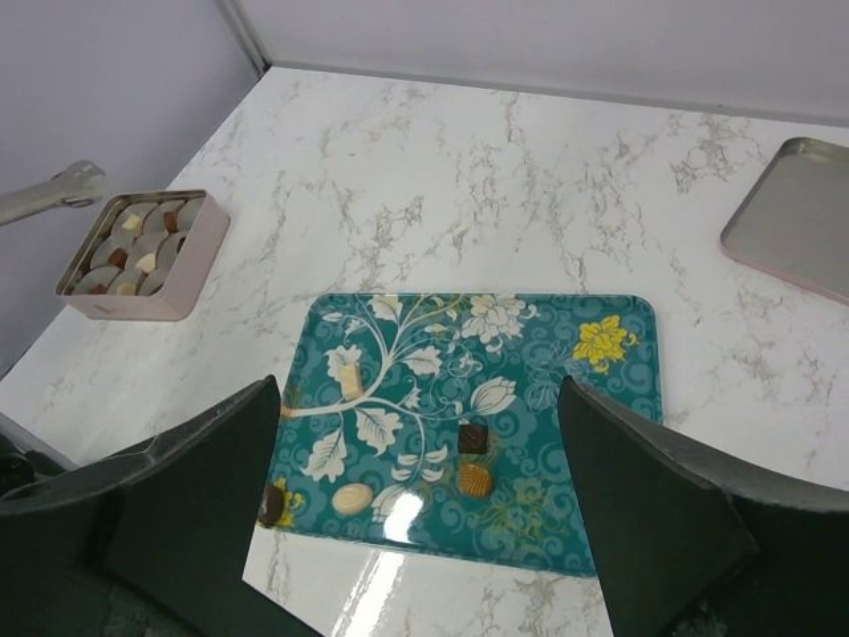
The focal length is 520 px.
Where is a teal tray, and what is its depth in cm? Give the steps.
Position in the image: (446, 361)
Edge pixels: (449, 555), (487, 295)
Size in the image = √((487 − 449)² + (555 − 295)²) = 263 px
Physical size ≈ 26.6 cm
Depth = focal length × physical size / size in the image = 520 × 26.6 / 263 = 52.6 cm
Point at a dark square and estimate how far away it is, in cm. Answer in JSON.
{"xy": [472, 434], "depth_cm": 48.5}
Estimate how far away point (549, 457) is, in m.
0.47
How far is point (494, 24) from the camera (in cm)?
71.0
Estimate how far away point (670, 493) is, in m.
0.08
